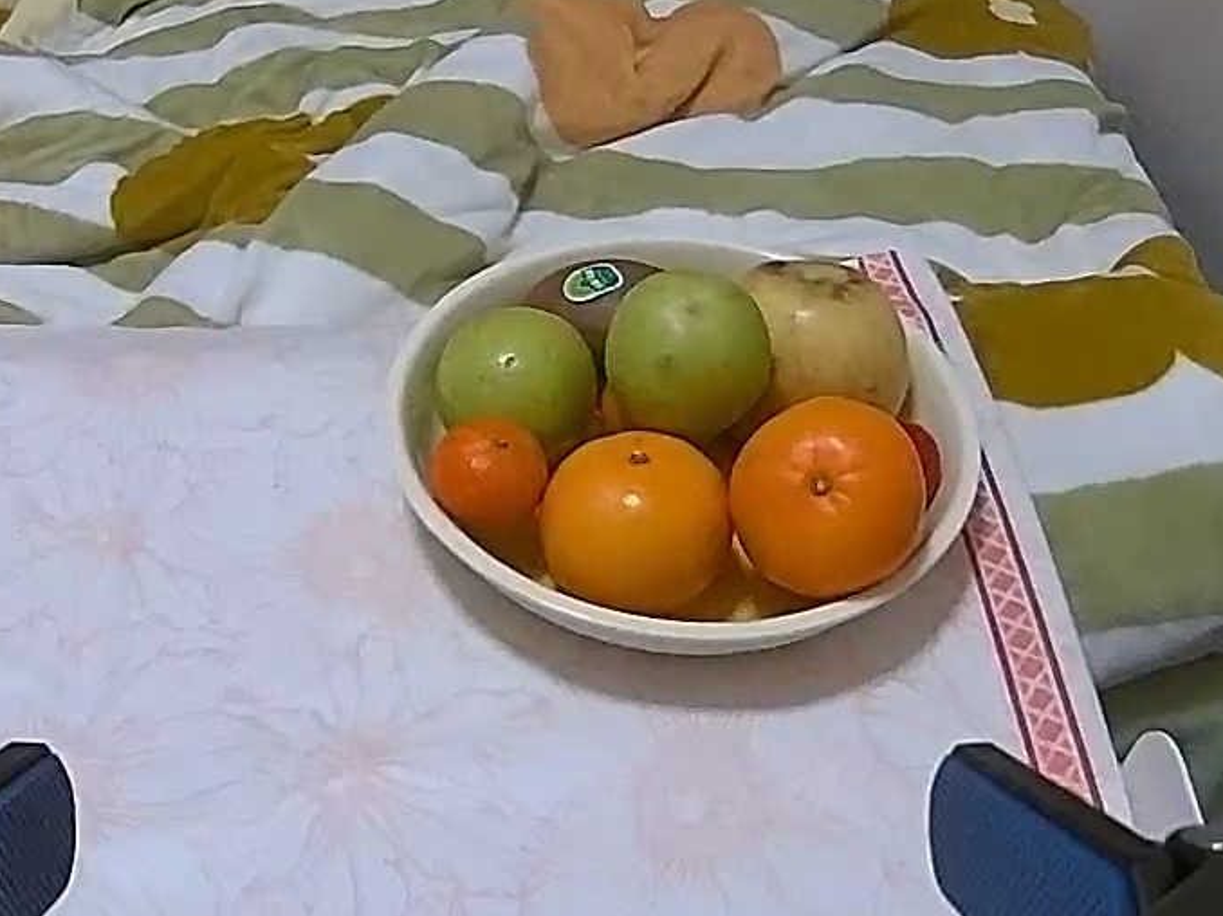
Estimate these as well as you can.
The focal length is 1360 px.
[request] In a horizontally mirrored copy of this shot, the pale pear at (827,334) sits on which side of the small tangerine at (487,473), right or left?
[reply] Left
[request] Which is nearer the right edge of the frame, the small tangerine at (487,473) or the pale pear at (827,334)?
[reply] The pale pear
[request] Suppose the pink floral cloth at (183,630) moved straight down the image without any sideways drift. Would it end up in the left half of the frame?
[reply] Yes
